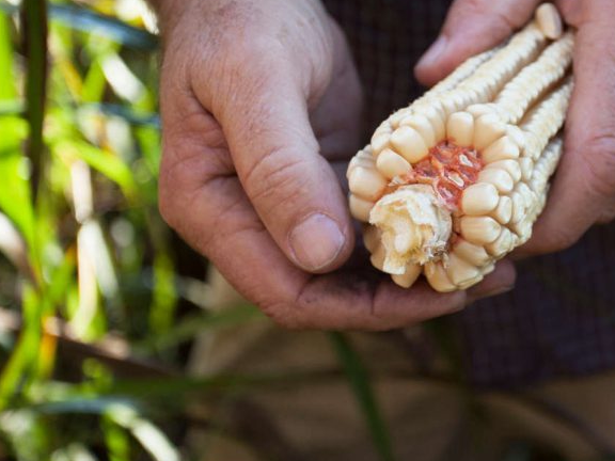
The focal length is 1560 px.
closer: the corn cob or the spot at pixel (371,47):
the corn cob
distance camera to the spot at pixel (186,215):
18 inches
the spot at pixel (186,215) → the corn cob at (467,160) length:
3 inches
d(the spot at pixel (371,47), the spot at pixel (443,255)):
7 inches
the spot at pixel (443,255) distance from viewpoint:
17 inches
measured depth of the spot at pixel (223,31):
18 inches
